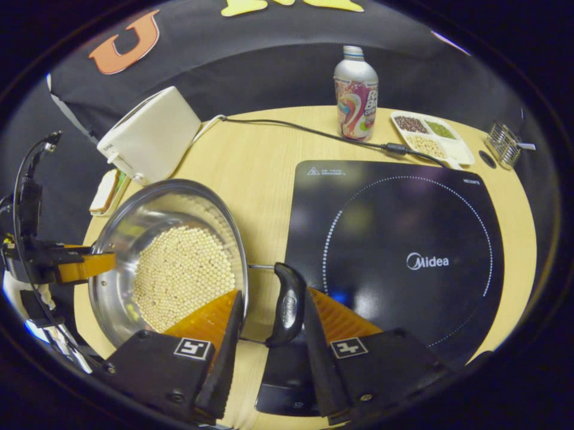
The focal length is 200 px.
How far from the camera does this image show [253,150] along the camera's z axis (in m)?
0.334

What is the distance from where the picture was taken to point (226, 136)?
0.380 m

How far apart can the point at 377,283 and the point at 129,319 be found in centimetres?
29.9

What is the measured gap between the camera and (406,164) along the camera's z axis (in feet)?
0.662

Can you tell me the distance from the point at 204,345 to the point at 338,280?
0.422ft

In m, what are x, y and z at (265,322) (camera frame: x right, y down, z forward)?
(-0.021, 0.132, 0.178)

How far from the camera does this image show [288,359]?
12.3 cm

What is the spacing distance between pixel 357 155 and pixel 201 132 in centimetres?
36.3

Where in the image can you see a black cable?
[304, 128]

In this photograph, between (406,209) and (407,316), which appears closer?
(407,316)

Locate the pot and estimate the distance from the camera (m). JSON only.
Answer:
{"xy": [124, 239], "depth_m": 0.196}

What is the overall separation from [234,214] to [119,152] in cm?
25.6

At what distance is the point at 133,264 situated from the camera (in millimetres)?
200

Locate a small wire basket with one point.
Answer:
(504,143)

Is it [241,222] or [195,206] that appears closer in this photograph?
[195,206]

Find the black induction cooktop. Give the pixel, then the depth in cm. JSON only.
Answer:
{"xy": [399, 239], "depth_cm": 16.1}

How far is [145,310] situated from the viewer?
0.553ft

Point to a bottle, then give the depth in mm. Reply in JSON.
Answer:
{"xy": [356, 95], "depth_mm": 213}

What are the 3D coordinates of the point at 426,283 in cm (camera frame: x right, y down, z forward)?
(13.1, 7.0, 13.1)

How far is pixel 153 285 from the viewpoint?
189 millimetres

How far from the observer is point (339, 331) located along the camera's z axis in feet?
0.264

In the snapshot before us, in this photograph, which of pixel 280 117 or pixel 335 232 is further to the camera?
pixel 280 117
